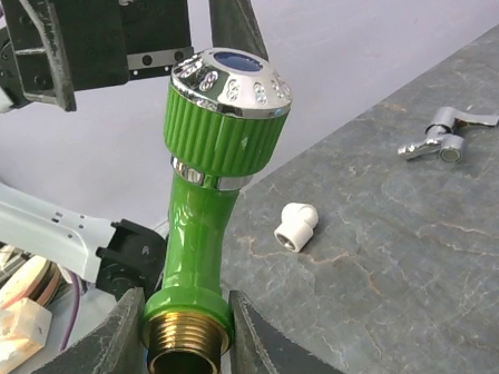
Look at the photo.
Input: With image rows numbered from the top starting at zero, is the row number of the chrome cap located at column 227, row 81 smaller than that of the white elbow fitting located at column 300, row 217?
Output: Yes
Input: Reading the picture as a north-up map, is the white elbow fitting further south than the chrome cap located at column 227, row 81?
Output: Yes
